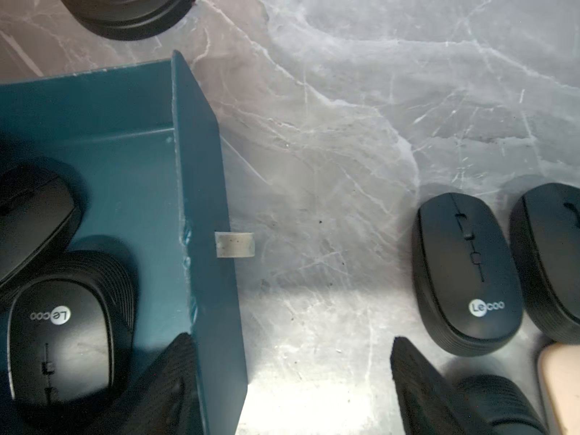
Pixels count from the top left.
closest between the point at (445,206) and the point at (487,319): point at (487,319)
distance the teal thin-walled drawer @ (198,226) to the point at (219,394) (cm): 7
depth reading for the teal thin-walled drawer @ (198,226) (cm): 12
nearer to lens (the point at (533,22) / the point at (576,307)): point at (576,307)
the point at (29,320) camera distance (cm): 14
Euclidean the point at (24,143)–the point at (445,206) (cm): 30
farther target (the point at (219,394), the point at (24,143)): point at (24,143)
